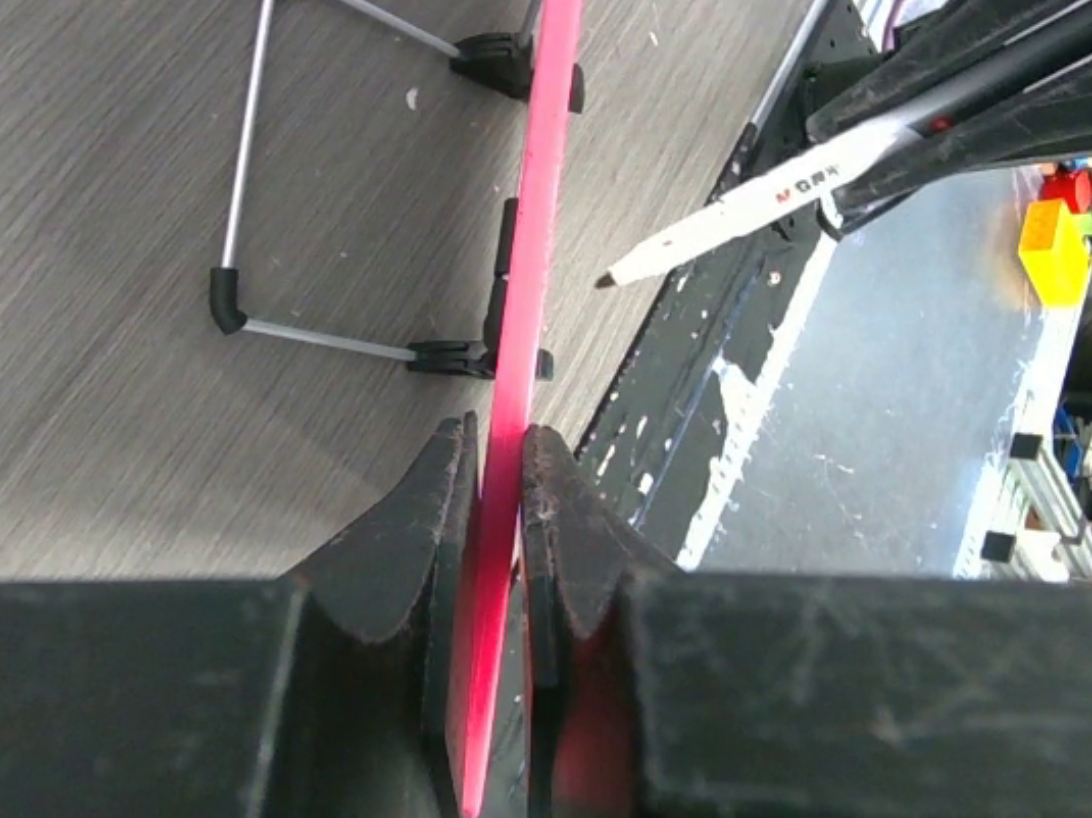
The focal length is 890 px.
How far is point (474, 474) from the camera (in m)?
0.114
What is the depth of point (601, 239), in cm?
49.3
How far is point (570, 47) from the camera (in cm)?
14.9
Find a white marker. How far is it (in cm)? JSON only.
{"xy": [776, 194], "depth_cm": 18.9}
